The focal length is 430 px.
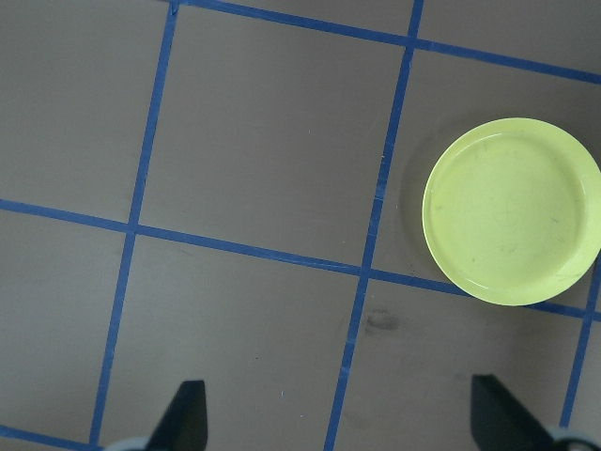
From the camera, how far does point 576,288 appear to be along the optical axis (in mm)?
449

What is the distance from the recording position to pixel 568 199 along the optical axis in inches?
17.39

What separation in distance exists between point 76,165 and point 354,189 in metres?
0.28

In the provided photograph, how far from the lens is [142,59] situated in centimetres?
43.9

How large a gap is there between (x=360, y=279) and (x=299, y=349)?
97 mm

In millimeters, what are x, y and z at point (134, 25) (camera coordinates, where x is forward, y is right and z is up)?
(437, -171, 201)

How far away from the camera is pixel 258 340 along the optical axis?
45.1cm

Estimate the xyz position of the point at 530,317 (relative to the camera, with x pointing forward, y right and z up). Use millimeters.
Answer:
(450, 234, -96)

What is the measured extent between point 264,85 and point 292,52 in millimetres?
44

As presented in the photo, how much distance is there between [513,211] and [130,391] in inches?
17.21

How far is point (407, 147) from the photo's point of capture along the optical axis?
44.3 centimetres

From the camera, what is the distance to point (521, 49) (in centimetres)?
43.9

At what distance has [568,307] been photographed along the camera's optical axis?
450mm

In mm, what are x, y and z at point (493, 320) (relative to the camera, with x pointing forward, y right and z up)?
(450, 196, -99)

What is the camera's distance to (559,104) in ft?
1.45

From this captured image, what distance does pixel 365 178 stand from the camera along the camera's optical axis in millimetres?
444

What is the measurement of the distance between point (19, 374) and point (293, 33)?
453mm

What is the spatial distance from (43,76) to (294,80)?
25.5cm
